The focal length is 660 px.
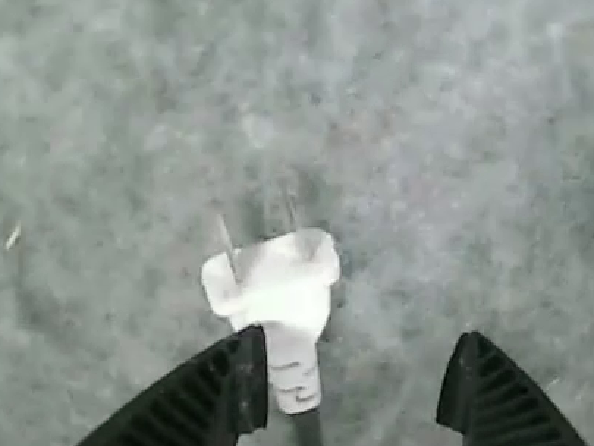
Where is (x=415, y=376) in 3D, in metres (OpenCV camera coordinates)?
(0.026, 0.034, 0.145)

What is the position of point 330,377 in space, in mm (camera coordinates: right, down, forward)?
(7, 34, 144)

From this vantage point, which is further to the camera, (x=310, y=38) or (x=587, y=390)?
(x=587, y=390)

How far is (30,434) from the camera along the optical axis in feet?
0.477

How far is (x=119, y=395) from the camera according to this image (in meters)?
0.143

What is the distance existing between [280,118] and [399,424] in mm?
76

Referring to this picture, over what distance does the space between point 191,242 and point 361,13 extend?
0.053 m

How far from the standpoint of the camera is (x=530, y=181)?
0.419ft

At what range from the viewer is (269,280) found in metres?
0.118

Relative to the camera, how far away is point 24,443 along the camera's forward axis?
146mm

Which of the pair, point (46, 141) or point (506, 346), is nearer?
point (46, 141)

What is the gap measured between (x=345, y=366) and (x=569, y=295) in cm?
5.0

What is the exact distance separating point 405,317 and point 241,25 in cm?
6.7

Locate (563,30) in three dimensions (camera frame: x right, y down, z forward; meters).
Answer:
(0.047, -0.034, 0.117)

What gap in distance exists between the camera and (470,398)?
108 millimetres

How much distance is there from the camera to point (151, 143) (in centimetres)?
12.1

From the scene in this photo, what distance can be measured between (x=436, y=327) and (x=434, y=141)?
0.041 meters

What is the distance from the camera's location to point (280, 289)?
117 millimetres

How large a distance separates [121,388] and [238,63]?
0.240ft

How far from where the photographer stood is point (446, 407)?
11.6cm

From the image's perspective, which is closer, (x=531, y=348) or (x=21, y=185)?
(x=21, y=185)
